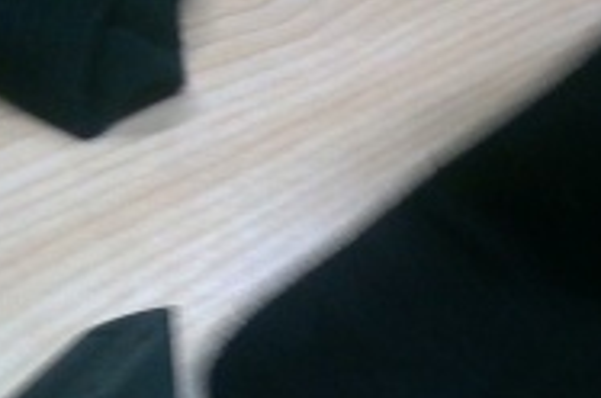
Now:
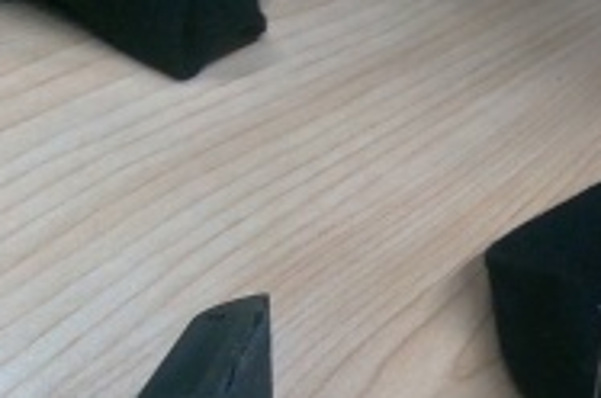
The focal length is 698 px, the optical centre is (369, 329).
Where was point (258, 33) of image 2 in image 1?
[176, 87]
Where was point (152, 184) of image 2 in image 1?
[36, 254]
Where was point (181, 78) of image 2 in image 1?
[85, 137]
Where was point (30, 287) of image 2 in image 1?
out of view
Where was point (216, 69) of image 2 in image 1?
[127, 125]
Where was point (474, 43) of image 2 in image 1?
[420, 88]
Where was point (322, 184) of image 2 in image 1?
[231, 248]
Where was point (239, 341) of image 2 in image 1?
on the gripper
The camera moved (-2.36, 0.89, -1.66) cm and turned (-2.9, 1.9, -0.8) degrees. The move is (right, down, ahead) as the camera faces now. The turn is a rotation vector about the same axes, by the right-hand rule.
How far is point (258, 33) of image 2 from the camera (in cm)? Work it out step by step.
In image 1: (176, 87)
Lens distortion: small
With the camera's turn undone = (176, 87) rotated by (2.9, -1.9, 0.8) degrees = (151, 41)
Disparity in x = 151 - 258 = -107 px
Pixels from centre = 151 - 369 = -218 px
Depth = (focal length * move right - pixels from centre * move ahead) / disparity = (698 * (-2.36) - (-218) * (-1.66)) / (-107) = (-1647.28 - 361.88) / (-107) = -2009.16 / (-107) = 18.8 cm
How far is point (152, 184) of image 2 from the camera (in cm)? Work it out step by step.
In image 1: (36, 254)
Lens distortion: small
With the camera's turn undone = (36, 254) rotated by (2.9, -1.9, 0.8) degrees = (6, 212)
Disparity in x = 6 - 152 = -146 px
Pixels from centre = 6 - 369 = -363 px
Depth = (focal length * move right - pixels from centre * move ahead) / disparity = (698 * (-2.36) - (-363) * (-1.66)) / (-146) = (-1647.28 - 602.58) / (-146) = -2249.86 / (-146) = 15.4 cm
